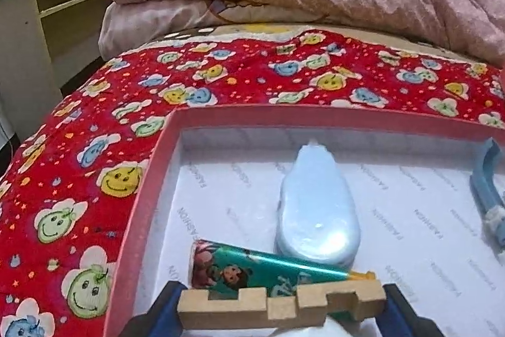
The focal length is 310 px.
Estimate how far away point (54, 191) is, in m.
0.17
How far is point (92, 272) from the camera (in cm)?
13.3
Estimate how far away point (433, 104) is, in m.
0.28
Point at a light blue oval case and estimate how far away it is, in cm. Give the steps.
Pixel: (318, 224)
Opposite edges: (280, 198), (354, 208)
Span in the image = sqrt((354 - 280)^2 + (208 - 198)^2) = 75 px
Actual span ≈ 3.8 cm
Depth = focal length * actual span / span in the image = 310 * 3.8 / 75 = 15.7 cm
